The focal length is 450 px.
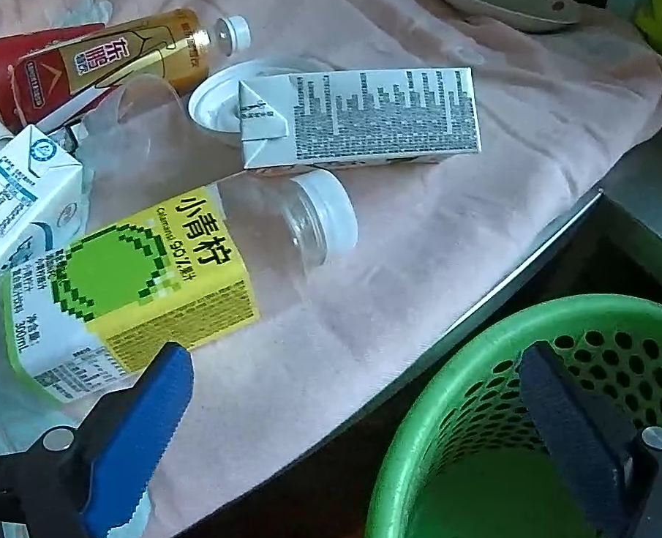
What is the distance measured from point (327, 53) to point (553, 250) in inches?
9.09

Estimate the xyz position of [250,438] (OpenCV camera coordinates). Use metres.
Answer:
(-0.030, 0.063, 0.156)

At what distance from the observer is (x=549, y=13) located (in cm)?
39.9

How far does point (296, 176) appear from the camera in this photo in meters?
0.187

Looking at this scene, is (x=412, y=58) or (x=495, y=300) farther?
(x=412, y=58)

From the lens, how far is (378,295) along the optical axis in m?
0.193

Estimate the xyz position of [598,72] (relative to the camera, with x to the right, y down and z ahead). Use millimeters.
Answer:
(217, -155, 292)

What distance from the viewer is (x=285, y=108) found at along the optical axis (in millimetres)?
184

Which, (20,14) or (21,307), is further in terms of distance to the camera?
(20,14)

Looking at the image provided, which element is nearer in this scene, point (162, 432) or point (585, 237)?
point (162, 432)

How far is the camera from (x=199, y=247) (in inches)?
6.37

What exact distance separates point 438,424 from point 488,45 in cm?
30.8

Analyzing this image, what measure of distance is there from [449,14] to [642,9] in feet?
0.684

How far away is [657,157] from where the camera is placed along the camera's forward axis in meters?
0.266

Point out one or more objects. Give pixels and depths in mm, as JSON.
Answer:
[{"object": "white lid", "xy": [215, 101], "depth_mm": 287}, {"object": "lime-label bottle", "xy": [134, 284], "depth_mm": 152}, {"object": "flat printed carton", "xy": [369, 119], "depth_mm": 185}, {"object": "green basket", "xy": [573, 306], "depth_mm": 234}]

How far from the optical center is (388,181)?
237mm

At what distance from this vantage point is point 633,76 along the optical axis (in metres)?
0.276

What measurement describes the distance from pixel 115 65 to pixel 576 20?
1.423 feet
